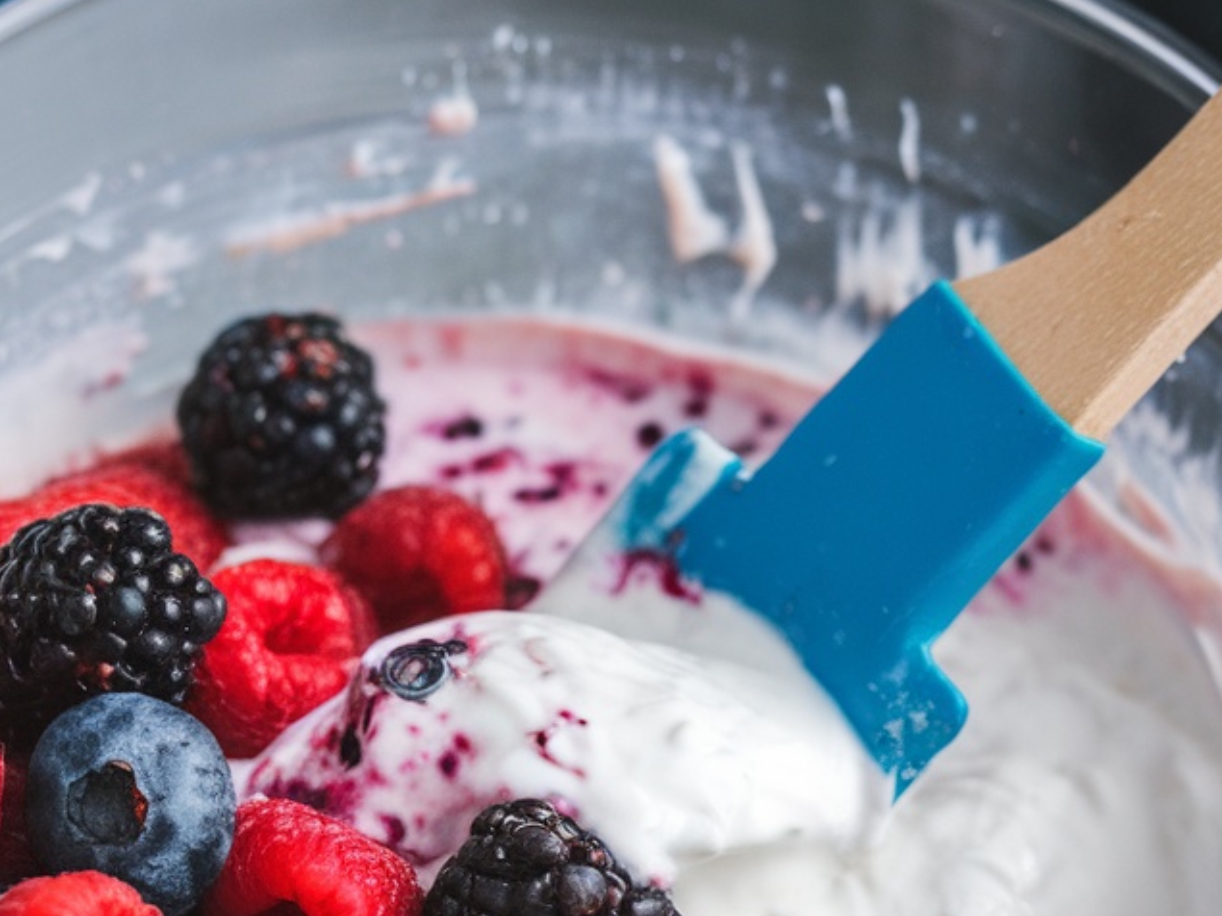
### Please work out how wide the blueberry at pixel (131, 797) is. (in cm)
1.9 cm

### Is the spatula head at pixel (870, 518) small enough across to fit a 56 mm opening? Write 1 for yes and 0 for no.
1

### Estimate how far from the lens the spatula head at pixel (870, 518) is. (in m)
0.410 m

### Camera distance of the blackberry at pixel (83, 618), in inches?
15.2 in

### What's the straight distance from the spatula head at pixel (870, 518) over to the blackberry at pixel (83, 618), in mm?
77 mm

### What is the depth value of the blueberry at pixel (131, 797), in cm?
37.5 cm

